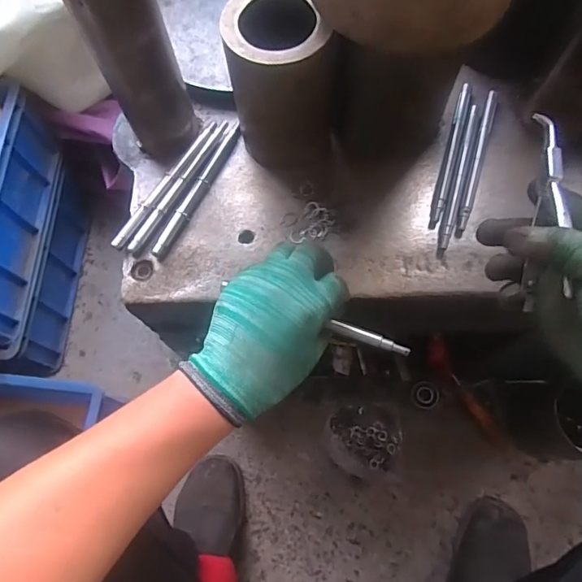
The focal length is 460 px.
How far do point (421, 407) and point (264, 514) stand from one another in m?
0.316

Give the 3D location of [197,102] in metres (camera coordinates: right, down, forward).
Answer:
(-0.100, -0.202, 0.496)

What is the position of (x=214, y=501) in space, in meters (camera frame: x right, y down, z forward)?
(-0.119, 0.328, 0.722)

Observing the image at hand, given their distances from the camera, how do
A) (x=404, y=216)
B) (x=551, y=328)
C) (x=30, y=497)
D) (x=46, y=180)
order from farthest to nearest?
1. (x=46, y=180)
2. (x=404, y=216)
3. (x=551, y=328)
4. (x=30, y=497)

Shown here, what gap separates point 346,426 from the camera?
30.36 inches

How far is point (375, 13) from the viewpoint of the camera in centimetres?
29.6

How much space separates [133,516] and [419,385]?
58.9 centimetres

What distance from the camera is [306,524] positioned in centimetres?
75.2

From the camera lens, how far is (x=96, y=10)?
13.00 inches

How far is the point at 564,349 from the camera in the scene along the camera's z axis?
0.312m

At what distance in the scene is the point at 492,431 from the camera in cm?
76.6

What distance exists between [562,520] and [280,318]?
705 mm

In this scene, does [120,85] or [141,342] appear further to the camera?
[141,342]

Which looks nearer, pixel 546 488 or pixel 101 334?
pixel 546 488

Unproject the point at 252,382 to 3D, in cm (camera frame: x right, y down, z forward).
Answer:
(-2.9, 6.8, 34.2)

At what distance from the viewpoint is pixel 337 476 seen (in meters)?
0.763

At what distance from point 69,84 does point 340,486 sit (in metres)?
0.800

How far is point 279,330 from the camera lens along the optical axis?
0.332m

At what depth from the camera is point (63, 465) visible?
305 millimetres

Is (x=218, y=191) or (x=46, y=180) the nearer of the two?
(x=218, y=191)

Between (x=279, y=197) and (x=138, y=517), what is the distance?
296 millimetres

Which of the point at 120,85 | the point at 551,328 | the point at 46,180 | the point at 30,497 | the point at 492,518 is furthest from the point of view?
the point at 46,180

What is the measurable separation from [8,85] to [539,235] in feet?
2.548
